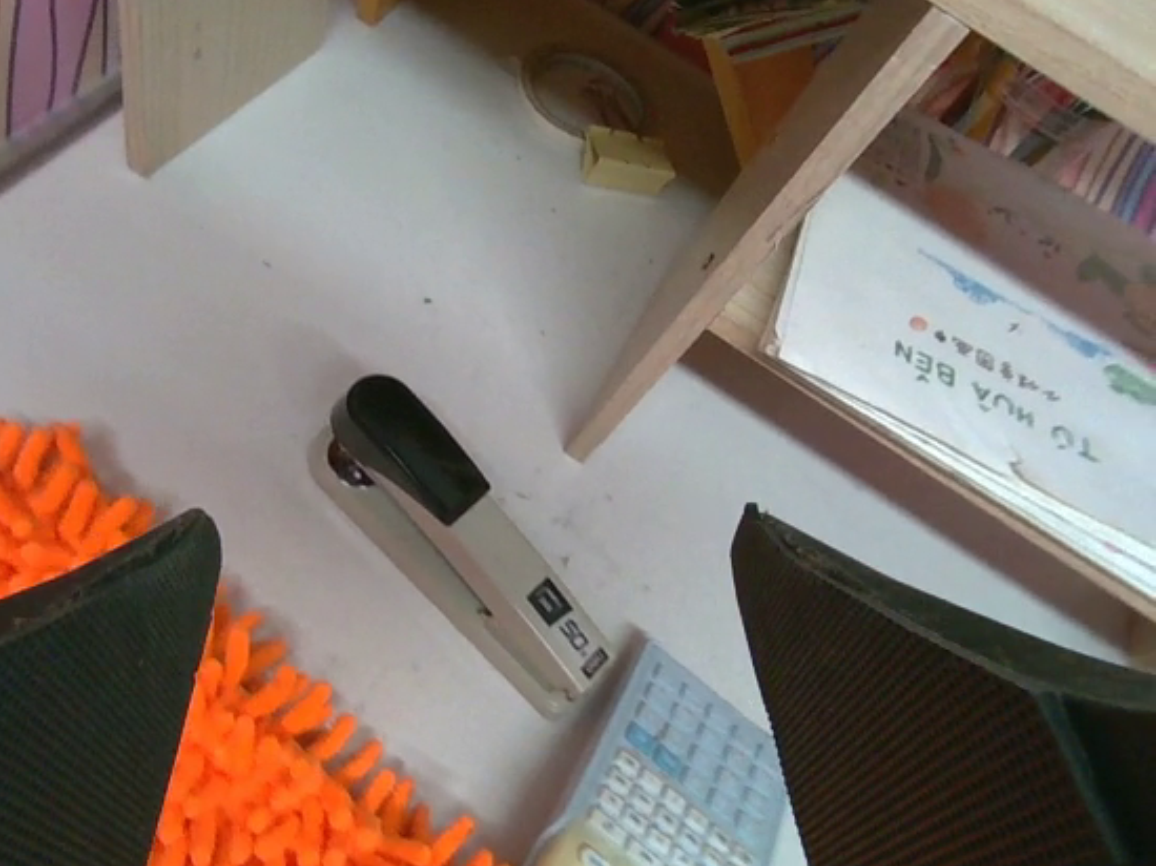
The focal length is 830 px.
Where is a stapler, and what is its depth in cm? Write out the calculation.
Pixel: (387, 461)
Edges: (334, 406), (598, 681)
Size in the image = sqrt((598 - 334)^2 + (681 - 406)^2) = 381 px
Actual size: about 14.3 cm
Distance = focal length * actual size / size in the image = 830 * 14.3 / 381 = 31.2 cm
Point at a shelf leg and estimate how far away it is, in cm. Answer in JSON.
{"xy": [900, 40], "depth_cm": 21.3}
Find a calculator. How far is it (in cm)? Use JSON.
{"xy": [658, 846], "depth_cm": 28.8}
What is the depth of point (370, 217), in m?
0.429
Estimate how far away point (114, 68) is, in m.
0.483
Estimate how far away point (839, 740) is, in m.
0.102
